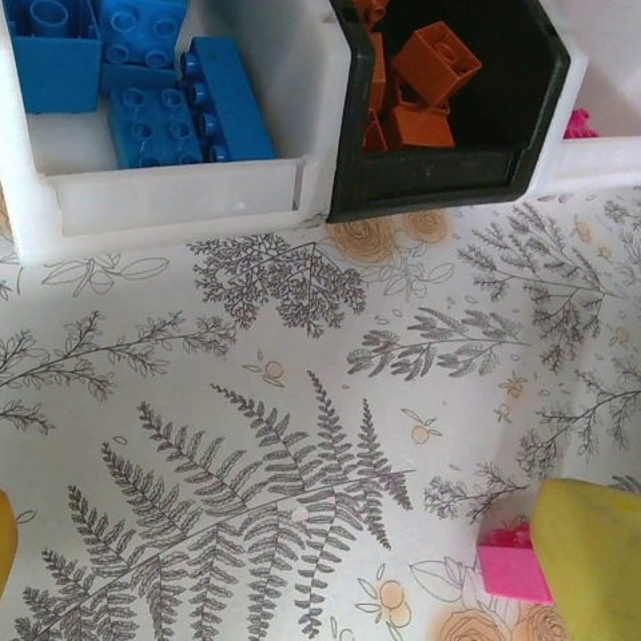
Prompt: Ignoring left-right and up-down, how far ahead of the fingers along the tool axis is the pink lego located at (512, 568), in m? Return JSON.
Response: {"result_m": 0.070}

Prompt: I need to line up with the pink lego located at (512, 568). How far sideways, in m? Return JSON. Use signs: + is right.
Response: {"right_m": 0.096}

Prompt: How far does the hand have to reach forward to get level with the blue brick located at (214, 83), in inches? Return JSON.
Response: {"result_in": 6.6}

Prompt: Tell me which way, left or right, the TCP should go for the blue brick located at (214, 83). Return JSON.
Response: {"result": "left"}

